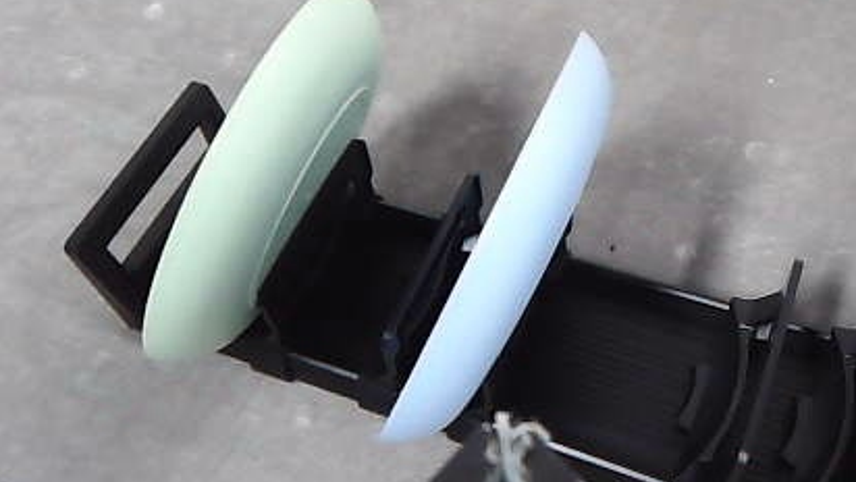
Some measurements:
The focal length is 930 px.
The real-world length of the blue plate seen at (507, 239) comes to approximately 15.8cm.
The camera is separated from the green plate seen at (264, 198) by 37.2cm.
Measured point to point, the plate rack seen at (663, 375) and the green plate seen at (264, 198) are 21.7cm apart.
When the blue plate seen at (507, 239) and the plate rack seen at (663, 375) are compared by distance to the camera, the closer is the blue plate.
